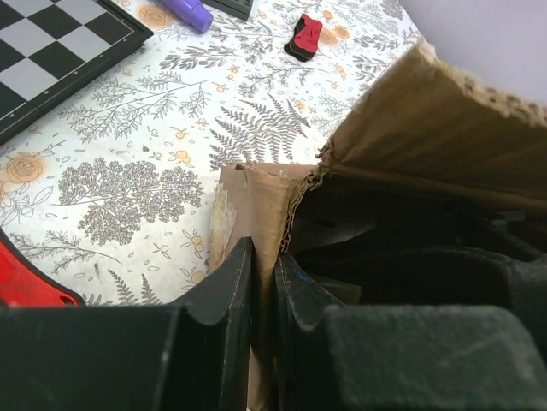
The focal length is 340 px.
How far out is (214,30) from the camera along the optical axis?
1.461 ft

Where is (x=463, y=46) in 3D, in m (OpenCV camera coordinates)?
(0.376, -0.309, 0.632)

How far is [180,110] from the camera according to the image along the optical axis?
37.8 cm

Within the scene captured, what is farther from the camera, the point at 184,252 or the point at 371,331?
the point at 184,252

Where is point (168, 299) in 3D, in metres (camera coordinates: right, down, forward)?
(-0.087, 0.080, 0.297)

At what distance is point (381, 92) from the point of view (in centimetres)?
9.0

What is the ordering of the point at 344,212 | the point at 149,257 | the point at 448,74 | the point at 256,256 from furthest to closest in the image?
the point at 149,257 → the point at 344,212 → the point at 256,256 → the point at 448,74

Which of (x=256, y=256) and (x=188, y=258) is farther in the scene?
(x=188, y=258)

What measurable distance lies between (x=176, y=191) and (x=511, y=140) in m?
0.291

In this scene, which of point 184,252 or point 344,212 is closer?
point 344,212

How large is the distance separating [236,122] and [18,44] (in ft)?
0.735

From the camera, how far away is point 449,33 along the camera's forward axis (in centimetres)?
64.6

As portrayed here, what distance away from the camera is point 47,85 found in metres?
0.311

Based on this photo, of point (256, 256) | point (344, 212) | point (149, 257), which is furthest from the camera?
point (149, 257)

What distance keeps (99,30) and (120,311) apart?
1.356ft

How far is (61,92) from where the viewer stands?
31.3 centimetres

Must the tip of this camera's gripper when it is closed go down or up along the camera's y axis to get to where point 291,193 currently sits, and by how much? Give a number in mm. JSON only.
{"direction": "up", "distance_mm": 23}

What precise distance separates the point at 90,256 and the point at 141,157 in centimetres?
10.9

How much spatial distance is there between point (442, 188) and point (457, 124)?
0.189ft

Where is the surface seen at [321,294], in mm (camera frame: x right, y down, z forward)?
(14, 22, 88)

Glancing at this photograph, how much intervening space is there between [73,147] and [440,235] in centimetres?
32.1

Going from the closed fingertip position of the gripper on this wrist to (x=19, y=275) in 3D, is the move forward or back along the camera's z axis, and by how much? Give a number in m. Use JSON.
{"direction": "forward", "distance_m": 0.098}

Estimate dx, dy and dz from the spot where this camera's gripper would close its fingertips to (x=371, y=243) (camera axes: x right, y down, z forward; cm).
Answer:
(5.2, -0.1, 1.1)

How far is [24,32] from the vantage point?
1.059 ft

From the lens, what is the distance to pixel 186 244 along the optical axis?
32.2 cm

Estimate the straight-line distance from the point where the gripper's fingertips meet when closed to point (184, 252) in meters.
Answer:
0.187

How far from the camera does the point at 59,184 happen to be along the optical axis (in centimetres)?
30.1
